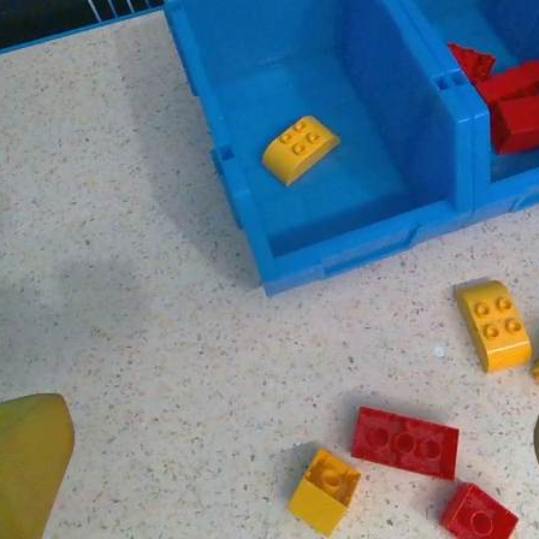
Along the gripper's axis, how far is the red lego at pixel (415, 445) ahead of the jaws, in meters? A rough figure will do. Return JSON.
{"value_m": 0.14}
Along the approach direction, how far is the small yellow lego at pixel (308, 141) past the fingertips, in meters? A rough figure will do. Return JSON.
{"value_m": 0.32}
how far ahead along the gripper direction is the yellow block at pixel (487, 307)
Report lengths in meters. A rough figure will do. Return JSON.
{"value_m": 0.21}
Left or right of the gripper: the yellow block at pixel (487, 307)? Return JSON.
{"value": "right"}
teleop check: sideways distance from claw to the red lego at pixel (415, 445), in meters? A rough figure will do. Return JSON. Count right as positive.
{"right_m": 0.07}
